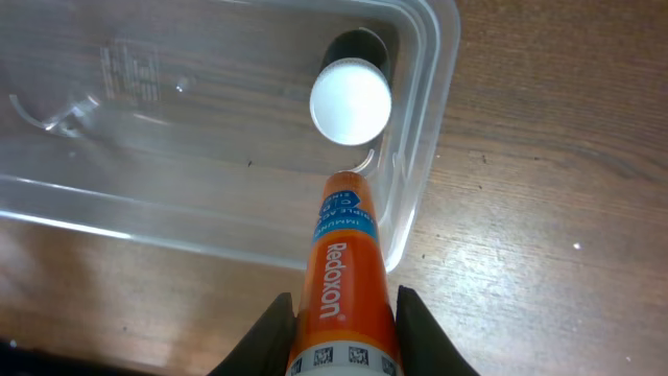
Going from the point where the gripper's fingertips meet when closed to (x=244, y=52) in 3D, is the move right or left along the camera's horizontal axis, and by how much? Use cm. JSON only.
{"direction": "left", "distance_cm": 5.8}

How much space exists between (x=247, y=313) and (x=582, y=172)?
0.302 m

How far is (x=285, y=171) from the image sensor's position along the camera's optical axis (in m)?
0.260

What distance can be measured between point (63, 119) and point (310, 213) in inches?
8.20

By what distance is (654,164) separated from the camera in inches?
8.95

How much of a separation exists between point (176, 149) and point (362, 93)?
19.6 cm

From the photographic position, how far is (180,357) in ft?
1.194

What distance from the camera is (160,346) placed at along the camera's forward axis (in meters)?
0.360

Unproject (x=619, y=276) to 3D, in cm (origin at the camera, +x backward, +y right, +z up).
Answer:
(-26.4, 22.7, -7.0)

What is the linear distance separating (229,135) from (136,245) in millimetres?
150

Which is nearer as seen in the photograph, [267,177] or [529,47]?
[529,47]

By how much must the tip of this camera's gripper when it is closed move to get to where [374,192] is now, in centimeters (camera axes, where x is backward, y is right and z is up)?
(-16.4, 3.3, 3.0)

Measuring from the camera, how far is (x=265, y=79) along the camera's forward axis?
0.767 feet

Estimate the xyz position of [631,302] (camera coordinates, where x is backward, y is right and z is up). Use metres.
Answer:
(-0.272, 0.244, -0.094)

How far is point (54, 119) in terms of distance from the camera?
26.5 cm

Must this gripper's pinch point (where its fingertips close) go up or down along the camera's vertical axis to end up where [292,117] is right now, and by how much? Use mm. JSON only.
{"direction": "up", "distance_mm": 84}

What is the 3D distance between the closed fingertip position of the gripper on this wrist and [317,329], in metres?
0.018

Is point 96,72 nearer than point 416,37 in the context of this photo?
No

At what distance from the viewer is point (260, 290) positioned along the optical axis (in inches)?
12.25

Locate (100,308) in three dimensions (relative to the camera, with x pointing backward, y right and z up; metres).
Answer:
(-0.349, -0.240, -0.127)

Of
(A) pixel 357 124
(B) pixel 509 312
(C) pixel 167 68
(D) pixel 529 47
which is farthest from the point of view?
(B) pixel 509 312

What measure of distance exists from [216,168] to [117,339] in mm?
252

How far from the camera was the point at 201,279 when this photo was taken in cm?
31.5

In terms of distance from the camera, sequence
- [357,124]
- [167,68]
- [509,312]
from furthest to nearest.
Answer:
[509,312] → [167,68] → [357,124]

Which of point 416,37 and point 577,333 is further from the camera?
point 577,333

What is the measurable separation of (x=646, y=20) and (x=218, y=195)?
30.4cm

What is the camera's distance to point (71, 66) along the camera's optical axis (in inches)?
9.67
